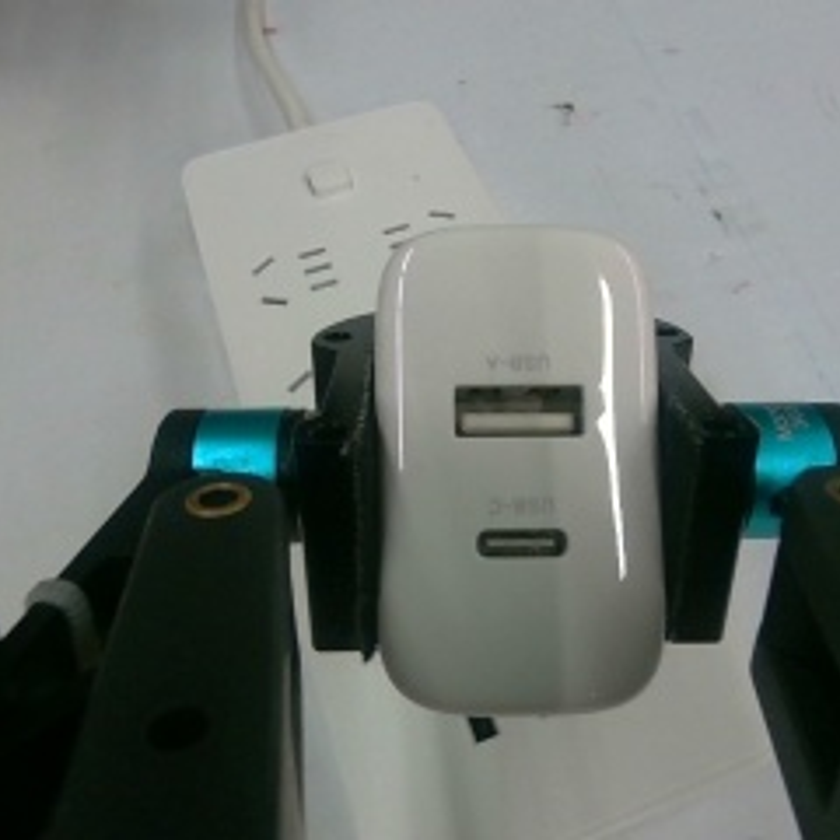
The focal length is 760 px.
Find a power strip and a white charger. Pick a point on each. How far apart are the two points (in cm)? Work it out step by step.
Power strip: pixel (316, 197), depth ≈ 22.5 cm
White charger: pixel (523, 593), depth ≈ 9.5 cm
Difference across the image ≈ 9.9 cm
Depth difference = 22.5 − 9.5 = 13.0 cm
Straight-line distance = √(difference across the image² + depth difference²) = √(9.9² + 13.0²) = 16.3 cm
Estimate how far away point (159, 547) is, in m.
0.07
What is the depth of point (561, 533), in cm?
9.5
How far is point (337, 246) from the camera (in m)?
0.22
